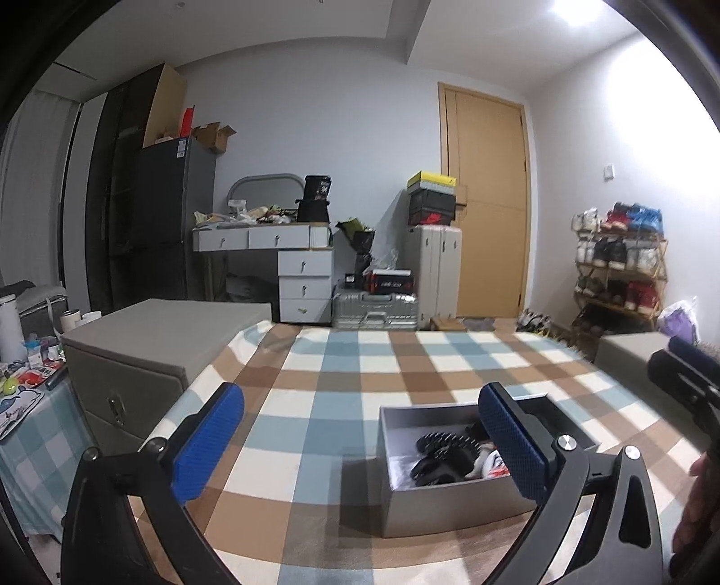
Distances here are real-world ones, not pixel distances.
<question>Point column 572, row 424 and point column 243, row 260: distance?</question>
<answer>About 2.2 m, straight-line.</answer>
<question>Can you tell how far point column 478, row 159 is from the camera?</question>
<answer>It's 2.0 m away.</answer>
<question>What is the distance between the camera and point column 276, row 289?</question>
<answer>Around 2.0 m.</answer>
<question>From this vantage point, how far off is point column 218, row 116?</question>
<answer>It's about 1.8 m away.</answer>
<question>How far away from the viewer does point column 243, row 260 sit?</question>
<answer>Maybe 2.0 m.</answer>
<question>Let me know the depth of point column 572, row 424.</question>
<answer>It's roughly 0.2 m from the lens.</answer>
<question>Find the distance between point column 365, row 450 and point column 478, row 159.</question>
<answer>Straight line: 2.5 m.</answer>
